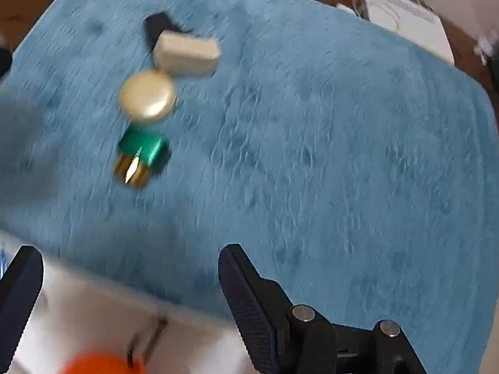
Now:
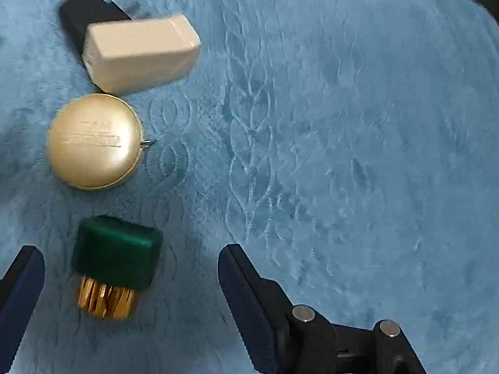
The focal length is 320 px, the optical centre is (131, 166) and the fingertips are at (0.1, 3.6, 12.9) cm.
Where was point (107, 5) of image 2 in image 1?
[174, 25]
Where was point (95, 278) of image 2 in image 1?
[128, 155]
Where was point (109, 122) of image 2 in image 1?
[159, 88]
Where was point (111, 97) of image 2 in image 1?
[163, 76]
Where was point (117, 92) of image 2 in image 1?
[167, 73]
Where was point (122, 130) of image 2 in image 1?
[164, 94]
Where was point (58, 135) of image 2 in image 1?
[127, 87]
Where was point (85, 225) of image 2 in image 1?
[131, 127]
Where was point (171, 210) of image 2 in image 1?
[181, 142]
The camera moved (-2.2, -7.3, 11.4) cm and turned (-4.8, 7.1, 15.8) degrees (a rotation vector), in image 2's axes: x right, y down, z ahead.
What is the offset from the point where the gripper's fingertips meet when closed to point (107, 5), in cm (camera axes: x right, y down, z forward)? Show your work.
Same point in image 1: (174, 25)
Lens distortion: too large to triangulate
Depth ~ 18.0 cm
Right of the camera ~ -1.5 cm
Down from the camera ~ -10.0 cm
From the fingertips = (right, down, depth) - fingertips = (-1.5, -10.0, 18.0) - (0.1, 3.6, 12.9) = (-1.6, -13.6, 5.1) cm
Is that point where the fingertips would close? no
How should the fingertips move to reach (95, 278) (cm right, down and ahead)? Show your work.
Same point in image 1: (128, 155)
Lens distortion: small
Corrected for the turn = (128, 155) rotated by (4.8, -7.1, -15.8) degrees = (82, 135)
Disparity in y = 135 - 278 = -143 px
Pixels from centre = 135 - 166 = -31 px
Depth = (focal length * move down - pixels from centre * move ahead) / disparity = (320 * (-7.3) - (-31) * 11.4) / (-143) = (-2336 - (-353.4)) / (-143) = -1982.6 / (-143) = 13.9 cm
Right of the camera ~ -1.6 cm
Down from the camera ~ 5.1 cm
From the fingertips = (right, down, depth) - fingertips = (-1.6, 5.1, 13.9) - (0.1, 3.6, 12.9) = (-1.7, 1.5, 1.0) cm
Is that point where the fingertips would close? maybe
